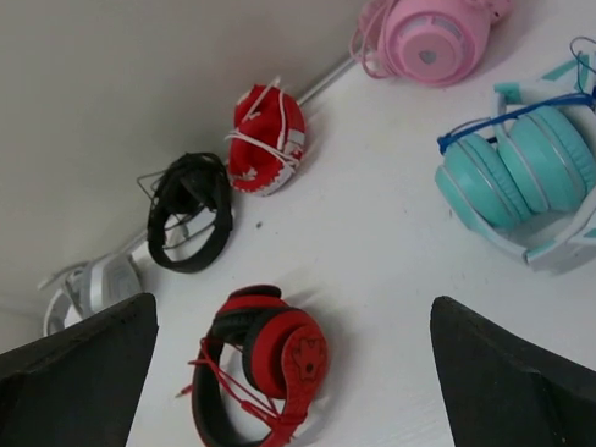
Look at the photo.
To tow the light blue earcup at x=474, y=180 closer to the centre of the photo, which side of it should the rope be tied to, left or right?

Left.

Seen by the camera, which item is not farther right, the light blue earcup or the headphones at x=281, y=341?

The headphones.

